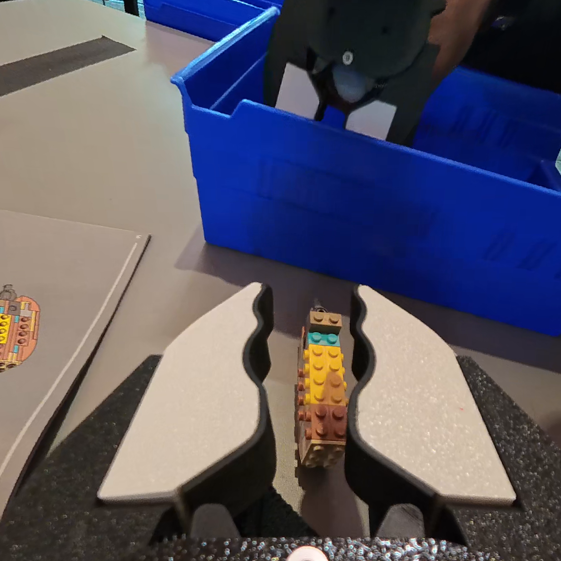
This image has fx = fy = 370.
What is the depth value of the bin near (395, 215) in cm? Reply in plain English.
That's 21 cm.

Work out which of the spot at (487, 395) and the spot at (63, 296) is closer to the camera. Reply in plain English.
the spot at (487, 395)

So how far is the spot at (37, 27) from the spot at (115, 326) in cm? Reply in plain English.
They're about 49 cm apart.

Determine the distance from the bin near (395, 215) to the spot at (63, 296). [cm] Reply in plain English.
My estimate is 19 cm.

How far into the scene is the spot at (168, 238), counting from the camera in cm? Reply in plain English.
About 26 cm from the camera.

